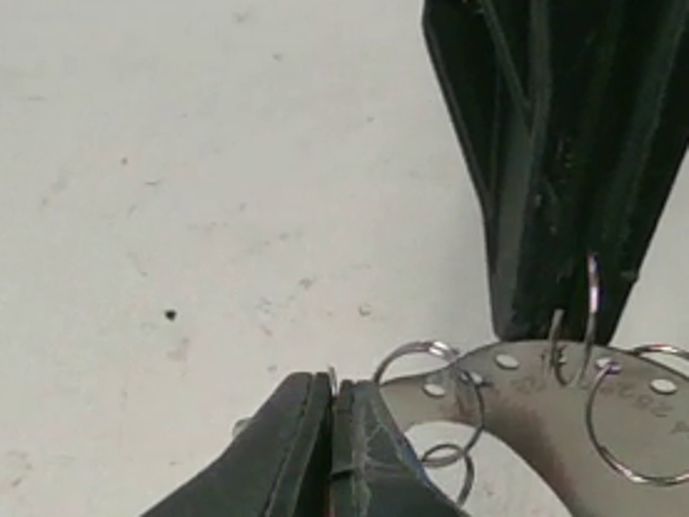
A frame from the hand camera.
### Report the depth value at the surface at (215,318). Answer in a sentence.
The surface at (215,318) sits about 47.7 centimeters away.

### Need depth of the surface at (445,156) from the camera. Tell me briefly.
About 52.0 centimeters.

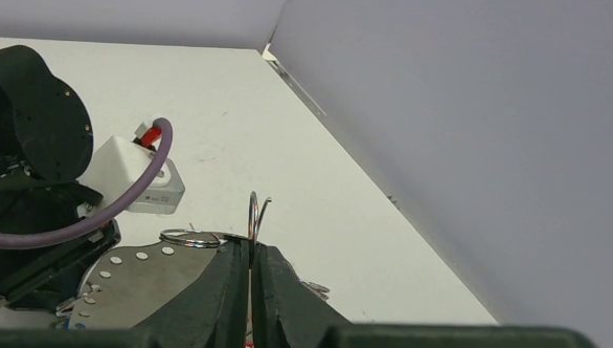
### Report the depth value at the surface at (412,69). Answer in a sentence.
The surface at (412,69) sits about 74.3 centimeters away.

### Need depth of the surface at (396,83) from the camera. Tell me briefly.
About 76.5 centimeters.

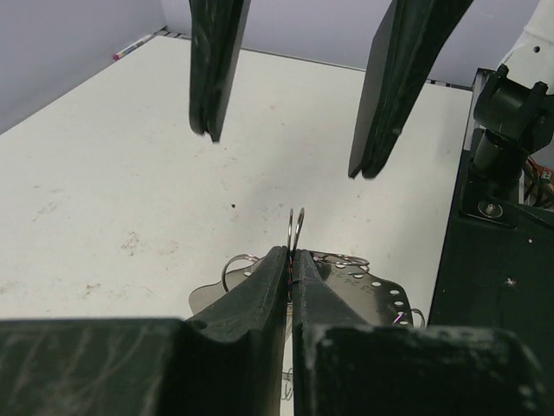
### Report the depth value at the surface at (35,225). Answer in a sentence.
The surface at (35,225) sits about 49.9 centimeters away.

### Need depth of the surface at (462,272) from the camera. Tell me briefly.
About 40.5 centimeters.

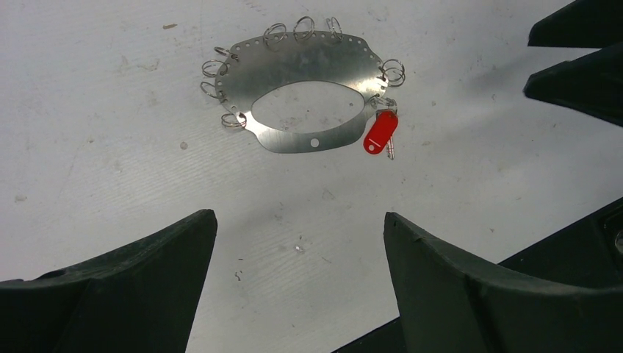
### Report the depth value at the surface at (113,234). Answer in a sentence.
The surface at (113,234) sits about 27.5 centimeters away.

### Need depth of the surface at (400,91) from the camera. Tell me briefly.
About 33.4 centimeters.

